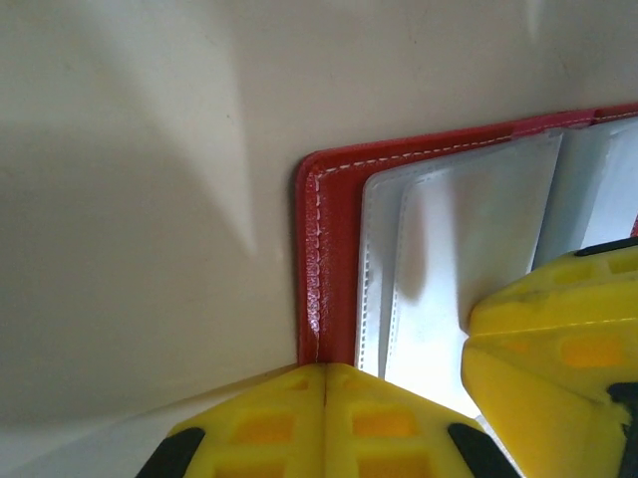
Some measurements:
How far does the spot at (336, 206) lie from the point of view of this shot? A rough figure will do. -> ~3 inches
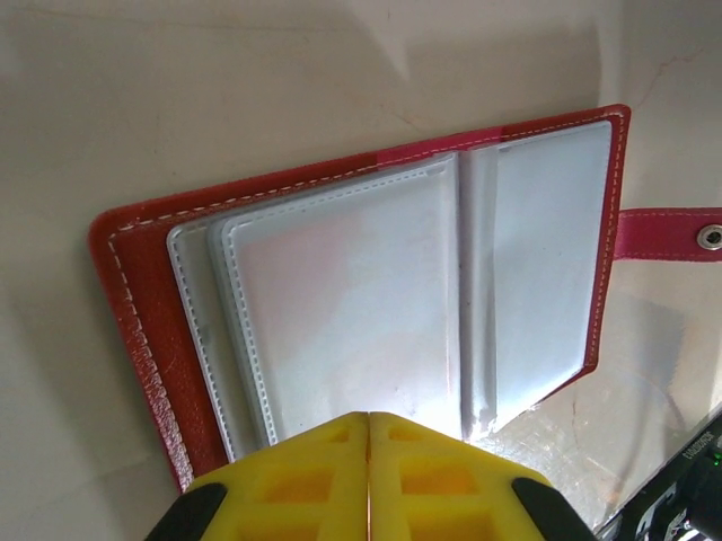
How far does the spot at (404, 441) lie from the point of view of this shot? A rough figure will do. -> ~3 inches
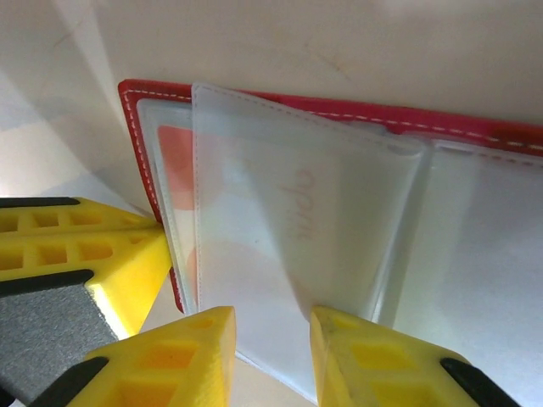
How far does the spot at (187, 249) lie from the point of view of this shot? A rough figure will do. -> ~5 inches
